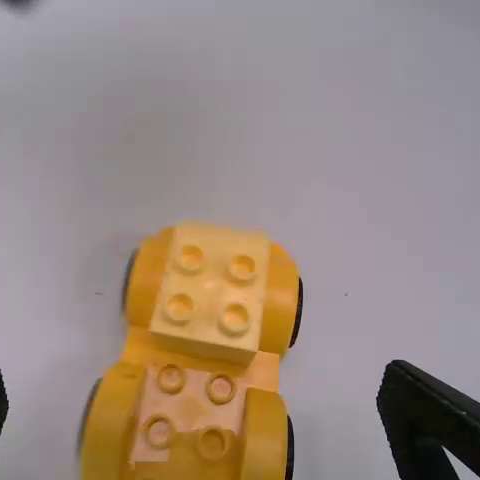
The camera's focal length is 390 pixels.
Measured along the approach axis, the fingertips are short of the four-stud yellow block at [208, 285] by 3.3 centimetres.
